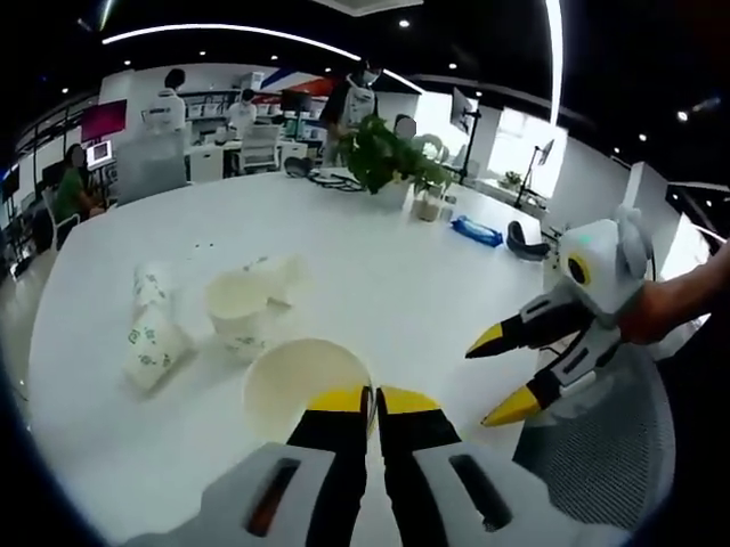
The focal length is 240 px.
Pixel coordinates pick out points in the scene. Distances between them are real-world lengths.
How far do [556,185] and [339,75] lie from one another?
503.2 cm

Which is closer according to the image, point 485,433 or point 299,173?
point 485,433

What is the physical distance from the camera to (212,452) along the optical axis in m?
0.141

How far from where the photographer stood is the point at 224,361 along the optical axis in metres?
0.231

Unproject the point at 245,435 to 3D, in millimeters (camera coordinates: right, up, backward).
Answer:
(-120, -155, -169)

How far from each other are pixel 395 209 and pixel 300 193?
0.339 meters

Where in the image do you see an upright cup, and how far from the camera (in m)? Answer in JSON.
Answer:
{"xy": [237, 309], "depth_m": 0.201}

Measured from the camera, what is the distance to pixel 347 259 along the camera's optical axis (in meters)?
0.472

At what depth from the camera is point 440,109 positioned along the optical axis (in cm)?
422.3

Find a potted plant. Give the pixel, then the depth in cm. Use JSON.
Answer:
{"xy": [388, 154], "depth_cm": 65.3}

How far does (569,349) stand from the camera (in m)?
0.144

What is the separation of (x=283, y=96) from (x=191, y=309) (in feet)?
11.300

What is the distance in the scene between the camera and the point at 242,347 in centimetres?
21.9

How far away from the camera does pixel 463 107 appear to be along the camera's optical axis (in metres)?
1.636

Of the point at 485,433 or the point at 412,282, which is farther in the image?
the point at 412,282

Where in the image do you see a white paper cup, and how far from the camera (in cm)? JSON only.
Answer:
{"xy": [302, 382], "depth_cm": 13.1}

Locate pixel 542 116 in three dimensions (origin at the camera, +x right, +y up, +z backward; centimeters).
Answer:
(348.4, 320.9, -317.5)

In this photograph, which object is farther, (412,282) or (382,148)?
(382,148)

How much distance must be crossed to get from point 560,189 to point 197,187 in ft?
18.047

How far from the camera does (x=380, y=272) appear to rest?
454mm
